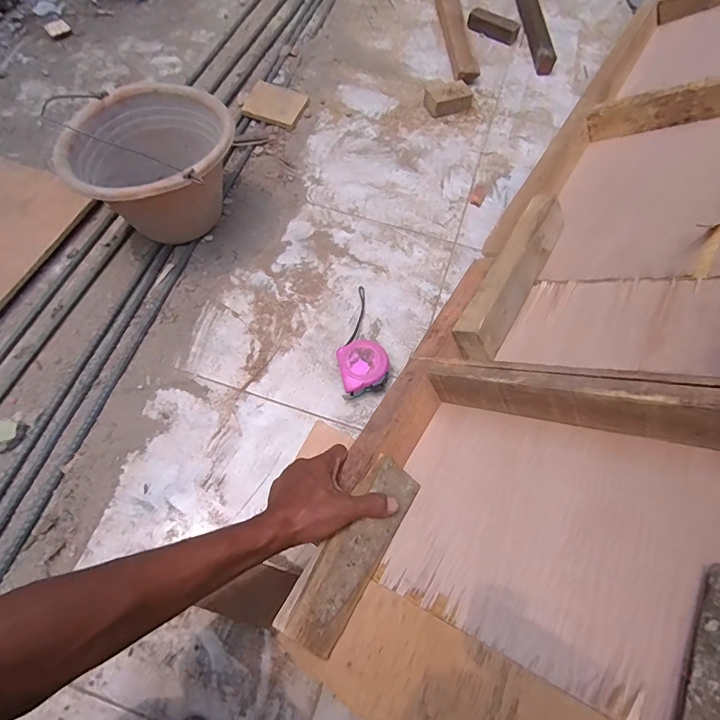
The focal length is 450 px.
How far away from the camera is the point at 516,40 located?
1147mm

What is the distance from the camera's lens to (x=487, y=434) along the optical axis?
49.8cm

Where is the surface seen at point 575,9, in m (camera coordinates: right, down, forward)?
(0.591, -0.963, 1.238)

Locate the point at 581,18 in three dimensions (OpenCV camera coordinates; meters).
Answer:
(0.602, -0.930, 1.226)

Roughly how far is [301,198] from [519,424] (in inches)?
24.43

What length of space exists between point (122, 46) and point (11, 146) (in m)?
0.375

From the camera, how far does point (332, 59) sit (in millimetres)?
1094

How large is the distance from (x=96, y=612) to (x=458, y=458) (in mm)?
348

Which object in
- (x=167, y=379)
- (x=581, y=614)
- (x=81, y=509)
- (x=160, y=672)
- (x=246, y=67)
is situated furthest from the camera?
(x=246, y=67)

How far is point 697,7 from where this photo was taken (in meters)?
1.093

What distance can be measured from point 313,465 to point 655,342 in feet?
1.280

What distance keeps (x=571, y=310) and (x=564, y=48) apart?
0.961 meters

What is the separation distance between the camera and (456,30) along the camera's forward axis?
1.110m

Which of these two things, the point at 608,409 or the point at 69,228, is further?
the point at 69,228

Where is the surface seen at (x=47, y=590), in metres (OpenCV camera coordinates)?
(-0.201, 0.149, 0.290)

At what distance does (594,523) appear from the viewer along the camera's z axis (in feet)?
1.264

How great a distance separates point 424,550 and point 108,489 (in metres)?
0.452

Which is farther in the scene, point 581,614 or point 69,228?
point 69,228

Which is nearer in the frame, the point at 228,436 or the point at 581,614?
the point at 581,614

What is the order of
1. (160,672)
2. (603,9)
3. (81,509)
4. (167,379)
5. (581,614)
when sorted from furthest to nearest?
(603,9) > (167,379) > (81,509) > (160,672) > (581,614)

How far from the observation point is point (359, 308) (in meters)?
0.771

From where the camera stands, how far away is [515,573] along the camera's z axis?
38.5cm

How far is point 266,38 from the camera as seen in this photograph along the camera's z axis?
1116 mm
